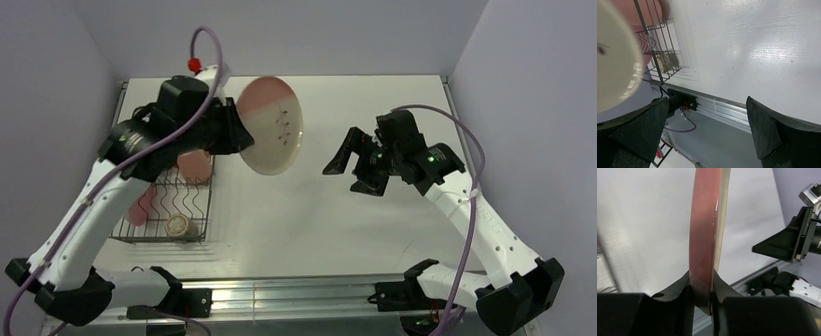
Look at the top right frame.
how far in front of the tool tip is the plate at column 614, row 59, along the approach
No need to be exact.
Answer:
5 centimeters
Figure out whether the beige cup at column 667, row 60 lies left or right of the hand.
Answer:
left
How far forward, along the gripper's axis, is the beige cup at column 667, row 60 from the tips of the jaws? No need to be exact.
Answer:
31 centimeters
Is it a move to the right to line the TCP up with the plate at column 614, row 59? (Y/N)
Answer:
N
